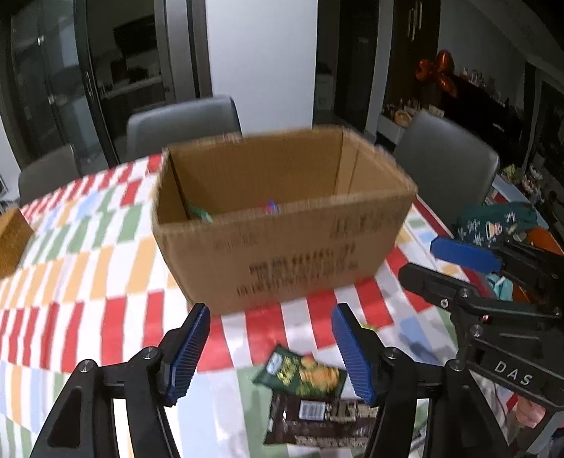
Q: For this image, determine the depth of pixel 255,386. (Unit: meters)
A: 0.201 meters
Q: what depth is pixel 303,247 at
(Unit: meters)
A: 0.197 meters
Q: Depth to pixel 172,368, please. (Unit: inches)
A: 2.6 inches
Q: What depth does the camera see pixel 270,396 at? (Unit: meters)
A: 0.193 meters
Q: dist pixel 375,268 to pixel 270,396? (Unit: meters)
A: 0.192 meters
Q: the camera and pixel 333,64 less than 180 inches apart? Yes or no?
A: yes
